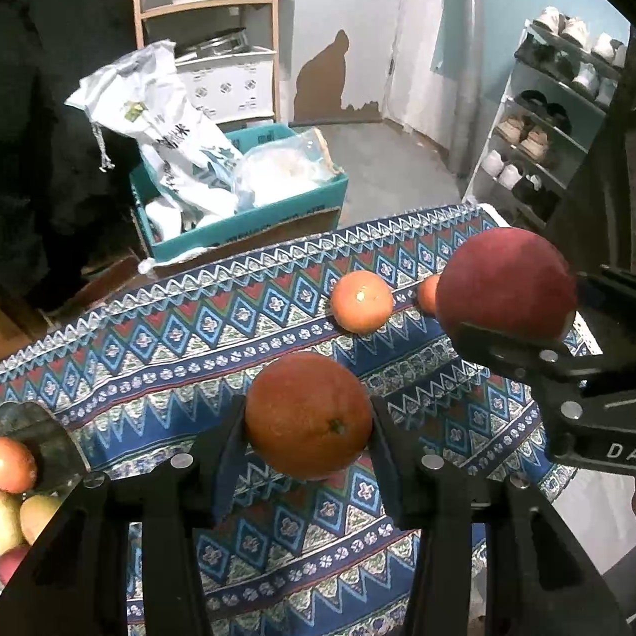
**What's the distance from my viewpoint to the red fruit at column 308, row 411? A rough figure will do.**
9 centimetres.

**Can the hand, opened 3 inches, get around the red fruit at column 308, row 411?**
Yes.

